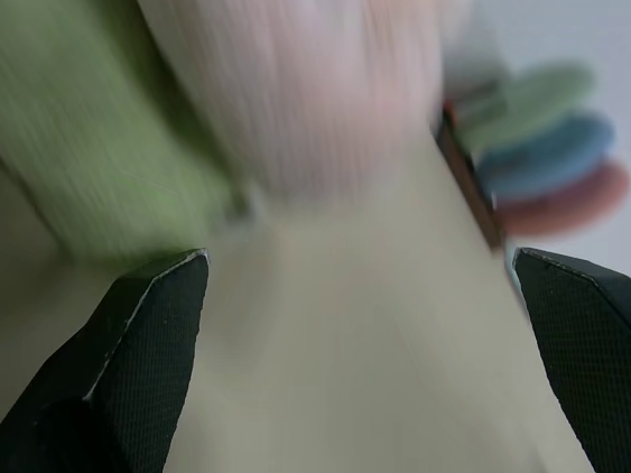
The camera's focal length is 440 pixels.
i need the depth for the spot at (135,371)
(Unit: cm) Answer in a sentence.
The spot at (135,371) sits about 6.7 cm away.

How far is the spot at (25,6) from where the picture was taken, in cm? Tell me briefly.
6.9 cm, roughly.

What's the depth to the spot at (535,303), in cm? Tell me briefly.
9.4 cm from the camera.

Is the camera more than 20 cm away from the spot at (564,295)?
no

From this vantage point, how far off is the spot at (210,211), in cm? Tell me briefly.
9.6 cm.

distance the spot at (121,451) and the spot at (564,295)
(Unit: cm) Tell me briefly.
7.9 cm

